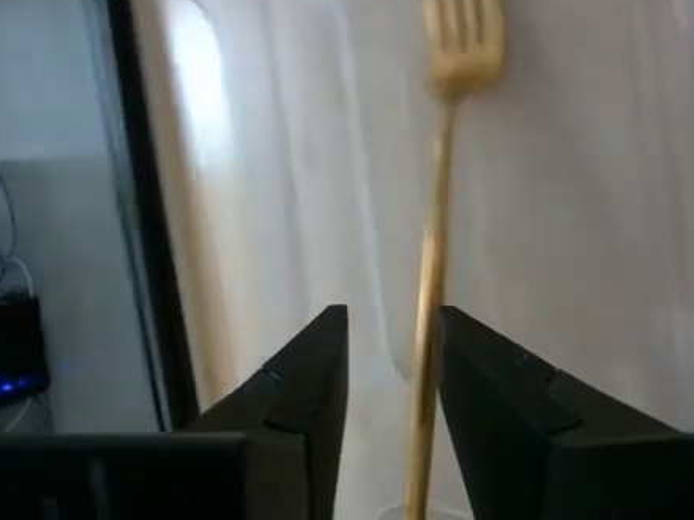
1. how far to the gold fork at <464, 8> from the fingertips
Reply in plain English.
The Euclidean distance from the gripper fingertips to the gold fork at <464, 8> is 113 mm.
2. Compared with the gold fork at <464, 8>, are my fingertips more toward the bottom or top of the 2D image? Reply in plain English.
The fingertips are closer to the bottom edge than the gold fork at <464, 8>.
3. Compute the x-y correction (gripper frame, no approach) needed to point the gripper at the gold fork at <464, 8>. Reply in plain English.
The sideways and vertical offset from the gripper's axis to the gold fork at <464, 8> is 27 mm to the right and 70 mm up.
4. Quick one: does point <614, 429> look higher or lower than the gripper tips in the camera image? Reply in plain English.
In the camera image, point <614, 429> appears lower than the gripper tips.
